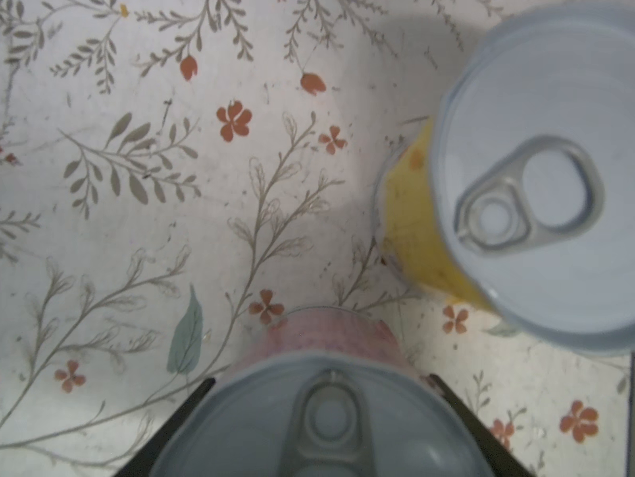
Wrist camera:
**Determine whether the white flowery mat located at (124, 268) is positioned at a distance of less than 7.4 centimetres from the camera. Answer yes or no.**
no

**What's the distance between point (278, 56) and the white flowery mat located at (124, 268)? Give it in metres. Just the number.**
0.113

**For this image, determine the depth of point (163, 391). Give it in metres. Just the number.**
0.115

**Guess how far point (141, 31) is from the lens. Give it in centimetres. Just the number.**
12.4

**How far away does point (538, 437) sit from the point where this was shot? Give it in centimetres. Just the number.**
11.6

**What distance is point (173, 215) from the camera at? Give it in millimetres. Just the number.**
119

